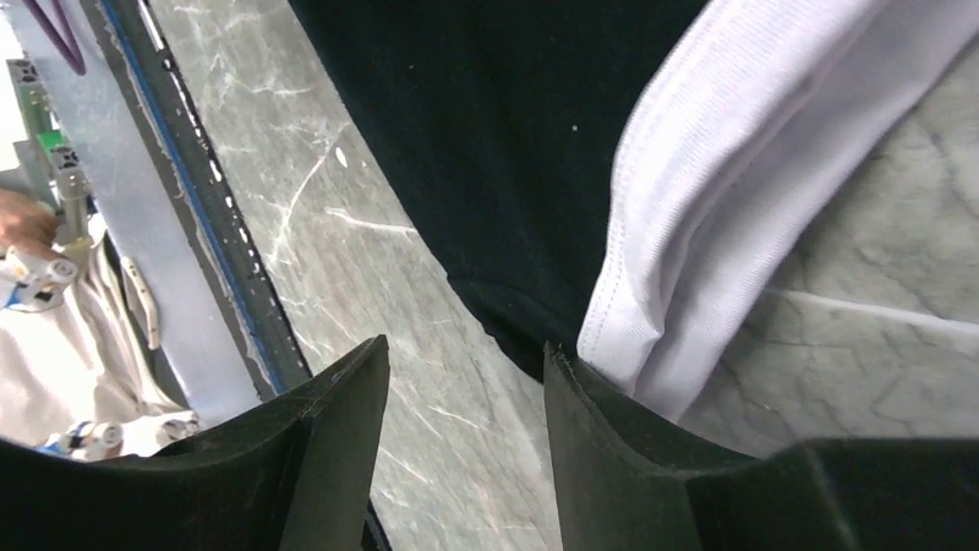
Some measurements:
Query: 0.056 m forward along the gripper axis — would that still leave it short of the black fabric at column 490, row 82?
Result: No.
